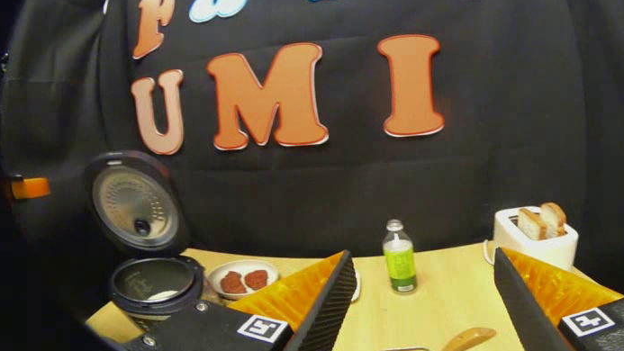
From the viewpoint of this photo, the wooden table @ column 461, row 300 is 499 millimetres away.
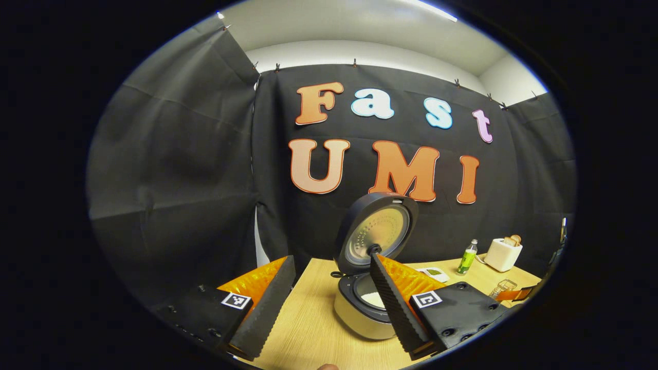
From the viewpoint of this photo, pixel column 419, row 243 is 745 millimetres away.
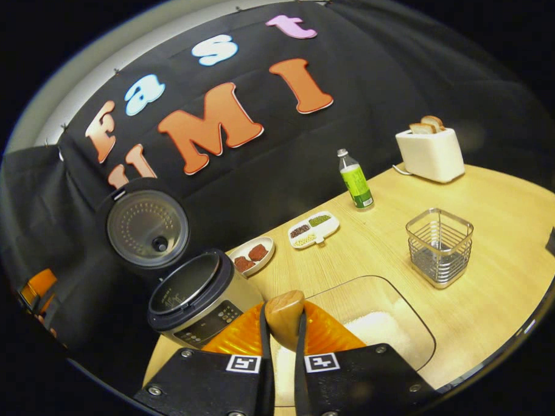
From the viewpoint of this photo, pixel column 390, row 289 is 253 millimetres away.
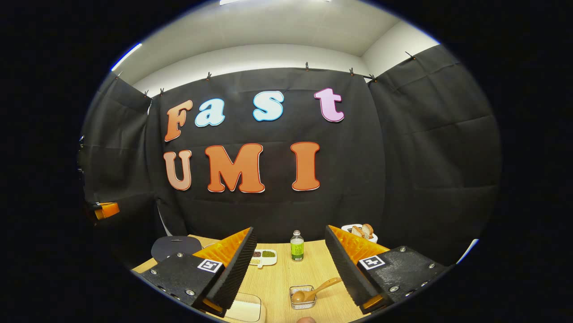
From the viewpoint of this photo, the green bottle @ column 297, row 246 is 539 millimetres away.
